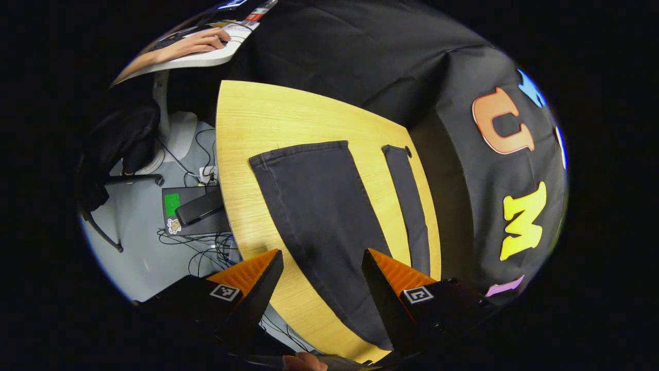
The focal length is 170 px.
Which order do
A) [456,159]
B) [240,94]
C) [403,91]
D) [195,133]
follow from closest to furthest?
1. [240,94]
2. [456,159]
3. [403,91]
4. [195,133]

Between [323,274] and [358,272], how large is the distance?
0.068 m

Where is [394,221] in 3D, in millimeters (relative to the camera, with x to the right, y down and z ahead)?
(149, 86, 344)

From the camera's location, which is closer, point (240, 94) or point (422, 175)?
point (240, 94)

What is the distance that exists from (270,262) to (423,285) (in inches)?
4.50

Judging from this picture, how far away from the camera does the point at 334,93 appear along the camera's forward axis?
658 millimetres

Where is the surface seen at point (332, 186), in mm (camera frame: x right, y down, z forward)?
(7, -3, 251)

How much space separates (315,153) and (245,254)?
0.186 meters

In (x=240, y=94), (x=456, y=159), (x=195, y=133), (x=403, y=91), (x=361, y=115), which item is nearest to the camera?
(x=240, y=94)

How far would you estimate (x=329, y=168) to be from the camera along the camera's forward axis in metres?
0.257

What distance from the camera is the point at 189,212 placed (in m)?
0.276

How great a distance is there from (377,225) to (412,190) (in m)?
0.225

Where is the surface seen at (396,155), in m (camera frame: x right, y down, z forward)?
(0.194, -0.105, 0.431)

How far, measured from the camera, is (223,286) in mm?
63

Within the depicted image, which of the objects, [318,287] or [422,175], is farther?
[422,175]

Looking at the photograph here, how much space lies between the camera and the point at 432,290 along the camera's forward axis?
60 millimetres

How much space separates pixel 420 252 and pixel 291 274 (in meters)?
0.414

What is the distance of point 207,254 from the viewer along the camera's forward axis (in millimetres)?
623

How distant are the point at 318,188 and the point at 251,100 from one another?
0.185m

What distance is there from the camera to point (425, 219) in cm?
50.2

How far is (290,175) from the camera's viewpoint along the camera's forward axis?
0.209 m

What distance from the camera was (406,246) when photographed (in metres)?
0.364
